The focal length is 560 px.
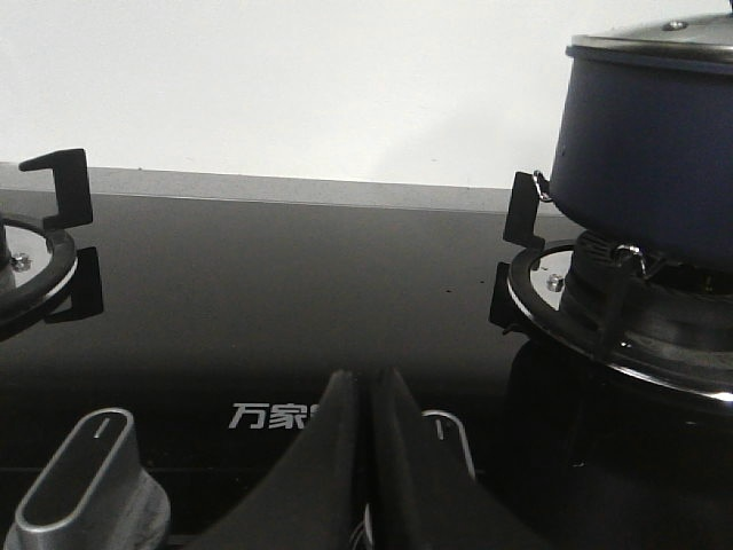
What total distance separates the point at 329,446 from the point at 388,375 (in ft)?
0.091

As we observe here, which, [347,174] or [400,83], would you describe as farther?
[347,174]

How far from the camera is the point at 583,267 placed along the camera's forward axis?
319 millimetres

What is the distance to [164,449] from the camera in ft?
0.714

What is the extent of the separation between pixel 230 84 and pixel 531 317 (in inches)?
14.03

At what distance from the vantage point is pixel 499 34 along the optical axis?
0.521 m

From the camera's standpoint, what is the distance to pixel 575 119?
0.958 feet

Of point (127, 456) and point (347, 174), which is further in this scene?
point (347, 174)

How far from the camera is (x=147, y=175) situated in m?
0.540

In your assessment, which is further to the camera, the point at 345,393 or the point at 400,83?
the point at 400,83

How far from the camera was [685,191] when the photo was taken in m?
0.247

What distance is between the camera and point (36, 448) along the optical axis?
0.215 metres

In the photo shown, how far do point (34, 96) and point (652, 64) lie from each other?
510 mm

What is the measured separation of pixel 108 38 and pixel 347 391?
0.505 meters

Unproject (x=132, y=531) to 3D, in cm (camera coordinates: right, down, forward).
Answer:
(-6.5, 7.8, 15.9)

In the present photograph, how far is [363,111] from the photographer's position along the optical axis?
1.779ft

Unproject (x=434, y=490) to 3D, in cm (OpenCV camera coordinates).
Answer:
(0.9, 3.1, 7.4)
